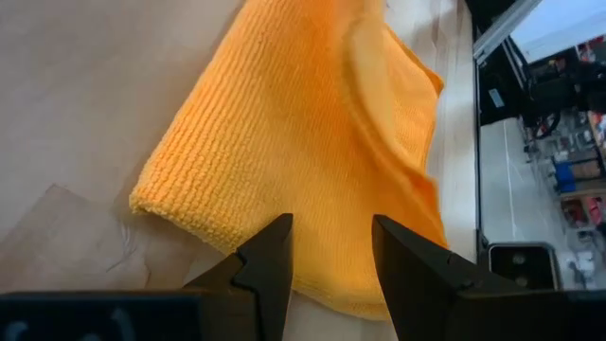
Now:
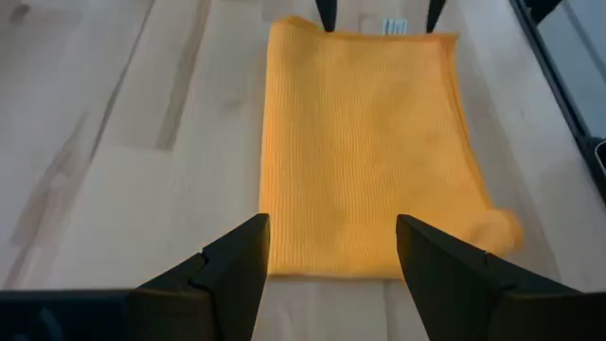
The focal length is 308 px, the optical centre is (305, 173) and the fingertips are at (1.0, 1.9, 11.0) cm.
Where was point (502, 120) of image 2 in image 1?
[444, 181]
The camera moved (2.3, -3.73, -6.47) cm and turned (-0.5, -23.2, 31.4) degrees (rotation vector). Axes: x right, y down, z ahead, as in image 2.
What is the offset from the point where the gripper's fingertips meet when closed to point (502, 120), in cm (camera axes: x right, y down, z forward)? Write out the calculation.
In image 1: (444, 181)
Lens distortion: small
With the camera's turn undone = (444, 181) rotated by (0.5, 23.2, -31.4) degrees = (608, 41)
Disparity in x = 608 − 502 = 106 px
Pixels from centre = 608 − 305 = 303 px
Depth = (focal length × move right − pixels from centre × move ahead) / disparity = (308 × 2.3 − 303 × (-6.47)) / 106 = (708.4 − (-1960.41)) / 106 = 2668.81 / 106 = 25.2 cm
Right of the camera ≈ 16.3 cm
Down from the camera ≈ -4.4 cm
Offset = (right, down, depth) − fingertips = (16.3, -4.4, 25.2) − (1.0, 1.9, 11.0) = (15.3, -6.3, 14.2) cm
Is that point where the fingertips would close? no
